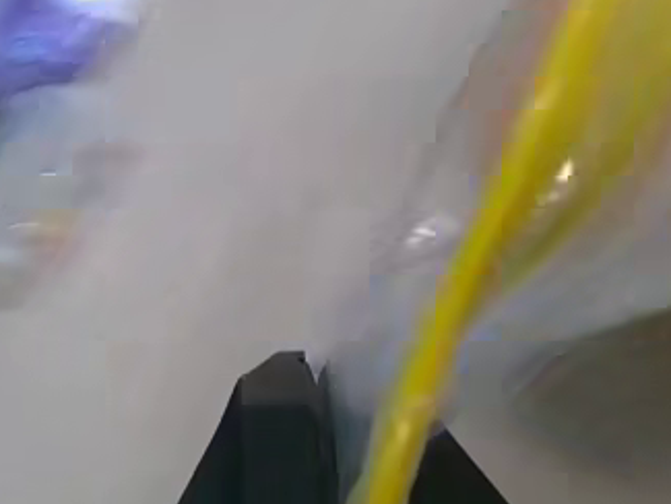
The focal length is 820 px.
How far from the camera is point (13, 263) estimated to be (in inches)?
15.19

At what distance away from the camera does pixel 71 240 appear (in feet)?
1.252

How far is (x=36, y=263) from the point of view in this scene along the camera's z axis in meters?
0.381

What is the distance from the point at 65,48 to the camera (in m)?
0.531

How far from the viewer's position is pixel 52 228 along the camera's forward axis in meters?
0.387

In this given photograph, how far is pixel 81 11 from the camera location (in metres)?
0.530

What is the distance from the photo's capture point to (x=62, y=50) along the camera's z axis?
532 mm
